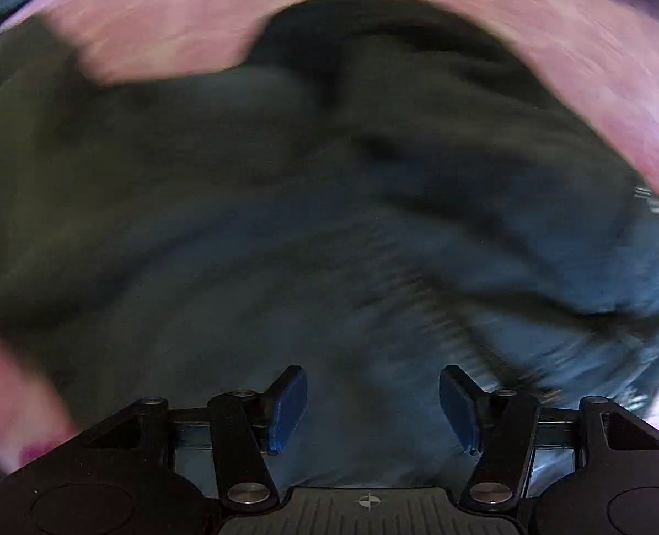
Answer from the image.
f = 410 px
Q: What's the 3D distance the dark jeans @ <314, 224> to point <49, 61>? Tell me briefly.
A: roughly 42.1 centimetres
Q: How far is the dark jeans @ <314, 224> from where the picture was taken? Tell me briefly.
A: About 25.7 centimetres.
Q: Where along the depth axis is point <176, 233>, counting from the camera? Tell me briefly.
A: 25.4 centimetres from the camera.
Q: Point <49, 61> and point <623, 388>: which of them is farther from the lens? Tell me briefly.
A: It's point <49, 61>.
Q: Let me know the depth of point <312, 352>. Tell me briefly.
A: 22.1 centimetres, roughly.
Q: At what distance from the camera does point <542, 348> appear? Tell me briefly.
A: 21.2 centimetres from the camera.
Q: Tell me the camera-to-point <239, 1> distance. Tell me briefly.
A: I'd say 41.3 centimetres.
